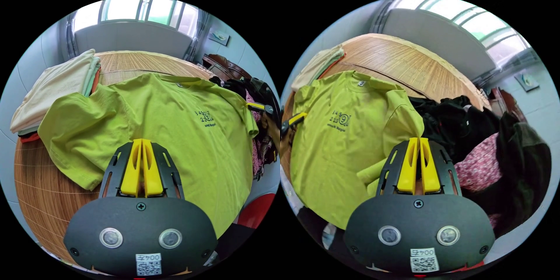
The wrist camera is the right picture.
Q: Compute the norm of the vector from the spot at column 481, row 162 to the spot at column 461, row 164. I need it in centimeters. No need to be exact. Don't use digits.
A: eight centimetres
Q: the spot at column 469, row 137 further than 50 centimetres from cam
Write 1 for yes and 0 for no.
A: 0
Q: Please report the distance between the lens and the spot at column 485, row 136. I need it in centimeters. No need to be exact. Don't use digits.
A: thirty-three centimetres
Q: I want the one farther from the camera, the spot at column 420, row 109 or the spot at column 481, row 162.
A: the spot at column 420, row 109
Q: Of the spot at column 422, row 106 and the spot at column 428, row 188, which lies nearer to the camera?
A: the spot at column 428, row 188
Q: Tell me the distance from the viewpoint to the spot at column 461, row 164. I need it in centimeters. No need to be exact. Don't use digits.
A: twenty-eight centimetres
